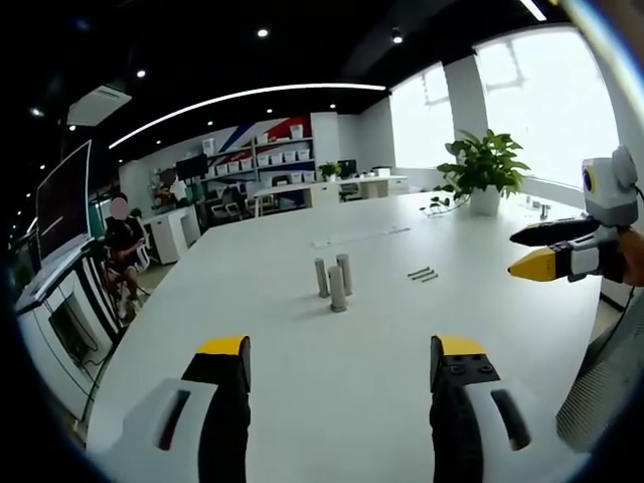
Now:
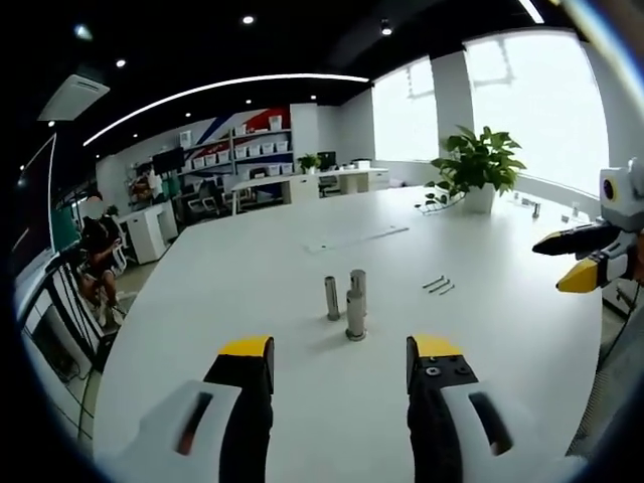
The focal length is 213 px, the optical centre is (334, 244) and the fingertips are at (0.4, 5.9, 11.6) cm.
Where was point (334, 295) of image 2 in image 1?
[323, 277]
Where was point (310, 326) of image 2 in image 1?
[302, 301]
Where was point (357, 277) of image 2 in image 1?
[342, 259]
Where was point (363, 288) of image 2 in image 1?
[347, 269]
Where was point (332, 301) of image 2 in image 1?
[322, 281]
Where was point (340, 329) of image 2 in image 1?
[326, 303]
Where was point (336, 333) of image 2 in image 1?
[322, 307]
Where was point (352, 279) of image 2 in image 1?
[338, 261]
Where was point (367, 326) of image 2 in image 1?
[349, 301]
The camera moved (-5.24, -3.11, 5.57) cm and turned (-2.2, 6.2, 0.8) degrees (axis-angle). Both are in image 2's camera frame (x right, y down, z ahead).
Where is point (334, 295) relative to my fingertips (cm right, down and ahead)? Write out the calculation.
Match in image 1: (323, 277)
Lens distortion: small
With the camera's turn undone = (323, 277) rotated by (2.2, -6.2, -0.8) degrees = (300, 269)
Disparity in x = 300 - 334 = -34 px
Pixels from centre = 300 - 334 = -34 px
Depth = (focal length * move right - pixels from centre * move ahead) / disparity = (213 * (-5.24) - (-34) * 5.57) / (-34) = (-1116.12 - (-189.38)) / (-34) = -926.74 / (-34) = 27.3 cm
Right of the camera ≈ -0.1 cm
Down from the camera ≈ 6.7 cm
Offset = (right, down, depth) - fingertips = (-0.1, 6.7, 27.3) - (0.4, 5.9, 11.6) = (-0.5, 0.8, 15.7) cm
Between the fingers? no
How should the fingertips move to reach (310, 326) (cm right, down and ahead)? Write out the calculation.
Match in image 1: (302, 301)
Lens distortion: too large to triangulate
Estimated depth ≈ 27.0 cm
Right of the camera ≈ -3.2 cm
Down from the camera ≈ 11.0 cm
Offset = (right, down, depth) - fingertips = (-3.2, 11.0, 27.0) - (0.4, 5.9, 11.6) = (-3.6, 5.1, 15.4) cm
Between the fingers? no
